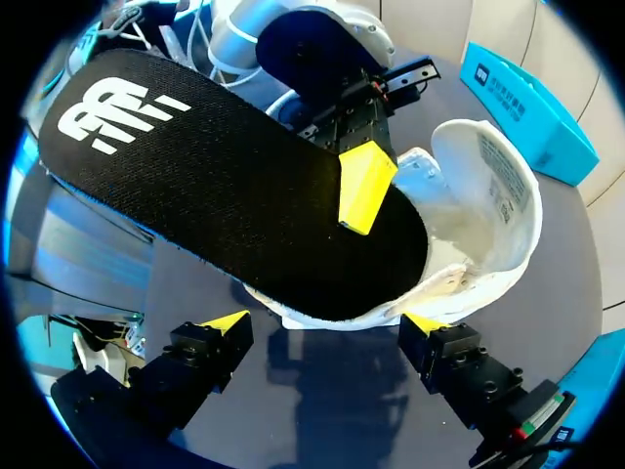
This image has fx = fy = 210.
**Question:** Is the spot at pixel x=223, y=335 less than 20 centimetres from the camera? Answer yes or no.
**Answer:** Yes.

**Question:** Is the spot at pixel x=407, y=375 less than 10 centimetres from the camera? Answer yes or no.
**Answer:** No.

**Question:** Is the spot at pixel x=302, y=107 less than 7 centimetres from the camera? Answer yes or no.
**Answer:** No.

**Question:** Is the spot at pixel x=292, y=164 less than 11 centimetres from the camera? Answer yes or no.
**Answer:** Yes.

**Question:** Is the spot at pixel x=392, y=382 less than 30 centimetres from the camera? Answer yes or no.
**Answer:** Yes.

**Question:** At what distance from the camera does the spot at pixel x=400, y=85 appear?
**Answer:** Approximately 3.8 inches.

